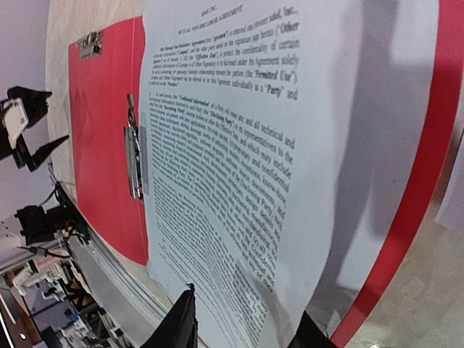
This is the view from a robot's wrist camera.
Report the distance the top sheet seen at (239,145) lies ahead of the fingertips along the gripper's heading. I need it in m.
0.056 meters ahead.
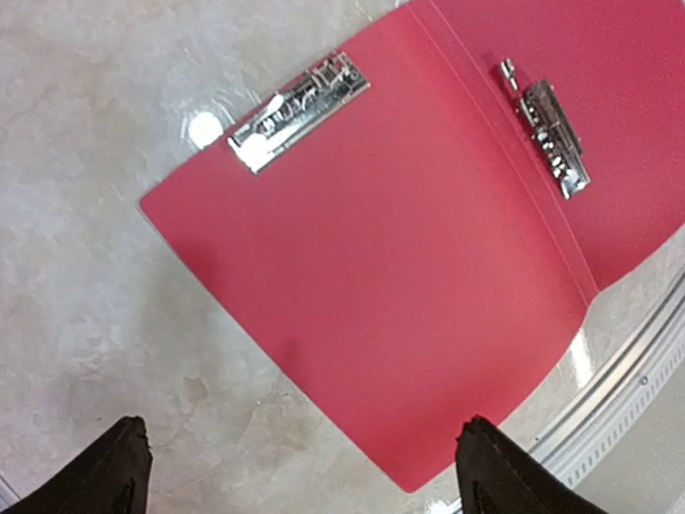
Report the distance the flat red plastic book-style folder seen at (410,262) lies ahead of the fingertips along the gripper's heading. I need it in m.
0.200 meters ahead.
